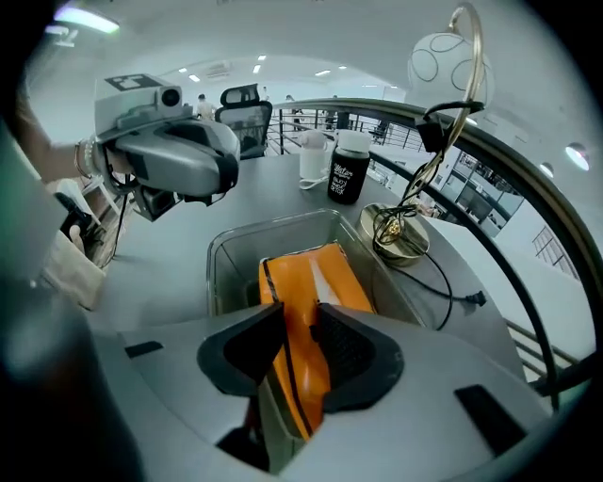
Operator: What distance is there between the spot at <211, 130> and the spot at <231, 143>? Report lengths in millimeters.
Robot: About 31 mm
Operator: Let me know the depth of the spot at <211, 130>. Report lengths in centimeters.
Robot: About 8.3 cm
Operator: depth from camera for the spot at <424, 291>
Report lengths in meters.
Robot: About 0.180 m
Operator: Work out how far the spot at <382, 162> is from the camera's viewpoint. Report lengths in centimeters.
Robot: About 51.6 cm
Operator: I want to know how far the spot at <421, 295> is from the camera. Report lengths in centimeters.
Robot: About 17.7 cm
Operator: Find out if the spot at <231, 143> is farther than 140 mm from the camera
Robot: Nope
